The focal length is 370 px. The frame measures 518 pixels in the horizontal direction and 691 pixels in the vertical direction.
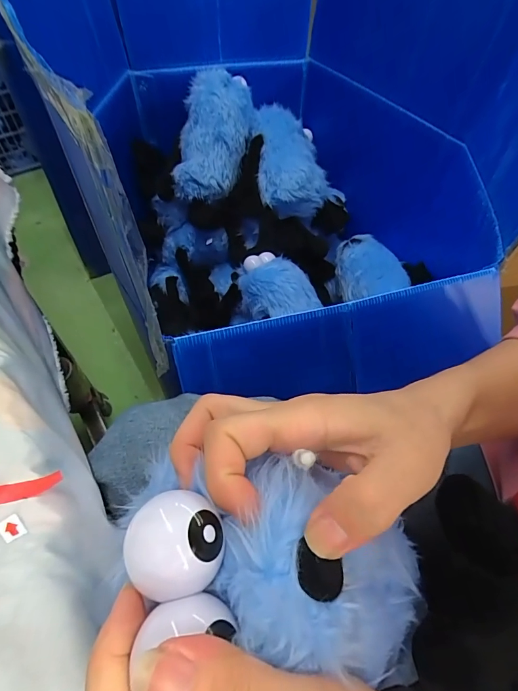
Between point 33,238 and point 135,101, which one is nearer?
point 135,101

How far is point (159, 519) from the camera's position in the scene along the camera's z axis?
135mm

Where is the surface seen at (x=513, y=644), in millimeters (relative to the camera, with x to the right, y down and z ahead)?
(142, 167, 209)

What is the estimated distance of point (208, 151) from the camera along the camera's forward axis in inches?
28.43

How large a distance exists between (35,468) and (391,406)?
0.18 meters

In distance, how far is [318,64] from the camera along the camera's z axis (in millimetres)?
771

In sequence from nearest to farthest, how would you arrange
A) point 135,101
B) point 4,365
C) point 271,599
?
point 271,599 → point 4,365 → point 135,101

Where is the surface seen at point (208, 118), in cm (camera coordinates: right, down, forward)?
(-9.6, -42.9, 70.7)

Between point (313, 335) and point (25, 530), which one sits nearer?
point (25, 530)

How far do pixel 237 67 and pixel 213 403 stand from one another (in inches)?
31.83

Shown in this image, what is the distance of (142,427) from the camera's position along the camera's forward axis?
0.31m

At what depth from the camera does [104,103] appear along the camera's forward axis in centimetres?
68.4

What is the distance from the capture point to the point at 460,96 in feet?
1.89

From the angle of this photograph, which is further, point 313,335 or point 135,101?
point 135,101

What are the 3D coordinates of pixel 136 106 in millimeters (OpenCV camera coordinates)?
(-233, -454, 712)

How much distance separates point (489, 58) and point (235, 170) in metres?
0.44

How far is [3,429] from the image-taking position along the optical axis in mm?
205

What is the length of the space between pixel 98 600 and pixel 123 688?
81mm

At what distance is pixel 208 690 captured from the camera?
0.319ft

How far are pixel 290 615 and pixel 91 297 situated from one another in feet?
5.06

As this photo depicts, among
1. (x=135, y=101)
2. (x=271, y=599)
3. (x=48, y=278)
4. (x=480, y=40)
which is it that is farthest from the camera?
(x=48, y=278)

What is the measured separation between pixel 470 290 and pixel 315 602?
0.38 meters

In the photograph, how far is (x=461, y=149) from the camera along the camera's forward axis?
0.59 metres
